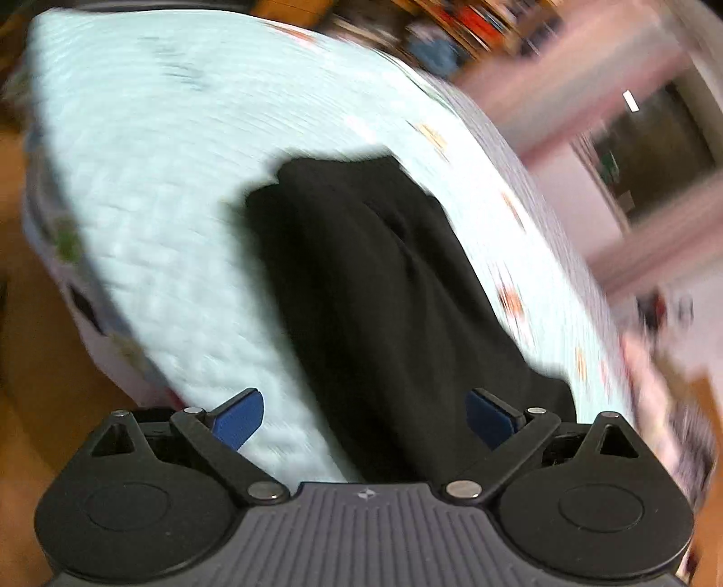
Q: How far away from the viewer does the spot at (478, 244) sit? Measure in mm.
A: Roughly 470 mm from the viewpoint.
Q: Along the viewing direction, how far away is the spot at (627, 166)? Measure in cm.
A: 202 cm.
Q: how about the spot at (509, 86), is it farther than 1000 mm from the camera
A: Yes.
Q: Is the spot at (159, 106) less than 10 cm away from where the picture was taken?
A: No.
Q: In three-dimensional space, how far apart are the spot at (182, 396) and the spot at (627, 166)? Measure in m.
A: About 3.21 m, straight-line.
